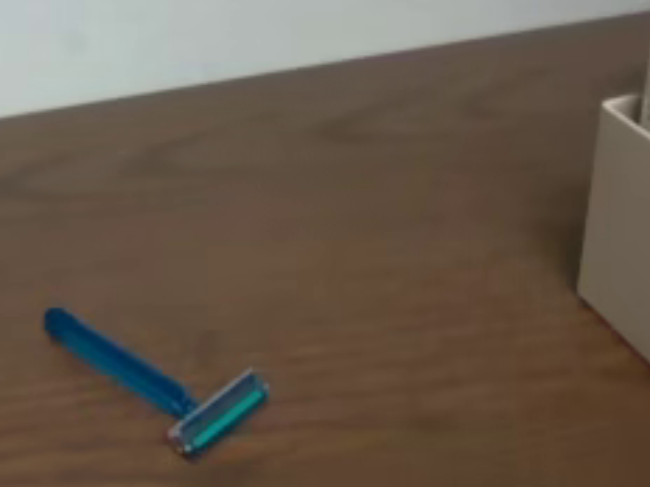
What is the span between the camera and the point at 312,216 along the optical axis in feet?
1.541

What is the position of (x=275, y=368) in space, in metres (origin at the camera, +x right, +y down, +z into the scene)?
(-0.021, 0.051, 0.375)

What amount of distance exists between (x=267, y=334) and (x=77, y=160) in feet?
0.669

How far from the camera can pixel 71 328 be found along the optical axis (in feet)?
1.249

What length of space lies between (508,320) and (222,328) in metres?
0.121

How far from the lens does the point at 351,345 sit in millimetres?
384

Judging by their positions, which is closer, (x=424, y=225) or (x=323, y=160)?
(x=424, y=225)

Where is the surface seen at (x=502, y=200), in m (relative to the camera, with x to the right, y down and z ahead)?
(0.088, -0.023, 0.477)

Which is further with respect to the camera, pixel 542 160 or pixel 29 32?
pixel 29 32

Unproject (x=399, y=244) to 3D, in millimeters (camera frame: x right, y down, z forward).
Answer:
(34, 0, 445)

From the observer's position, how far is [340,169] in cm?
51.1

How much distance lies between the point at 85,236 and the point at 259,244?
0.301 feet

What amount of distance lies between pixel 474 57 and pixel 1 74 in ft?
1.043

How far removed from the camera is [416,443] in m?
0.339

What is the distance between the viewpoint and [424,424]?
1.137ft

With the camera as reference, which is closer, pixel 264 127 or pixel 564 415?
pixel 564 415

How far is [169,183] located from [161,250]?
0.215 ft

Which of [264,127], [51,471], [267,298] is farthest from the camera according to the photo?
[264,127]

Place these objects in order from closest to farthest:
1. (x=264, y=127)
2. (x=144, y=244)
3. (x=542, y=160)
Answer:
(x=144, y=244) < (x=542, y=160) < (x=264, y=127)

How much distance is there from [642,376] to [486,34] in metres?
0.354

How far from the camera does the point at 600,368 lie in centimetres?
37.0

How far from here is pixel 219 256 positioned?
0.442 m

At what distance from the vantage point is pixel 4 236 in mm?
463
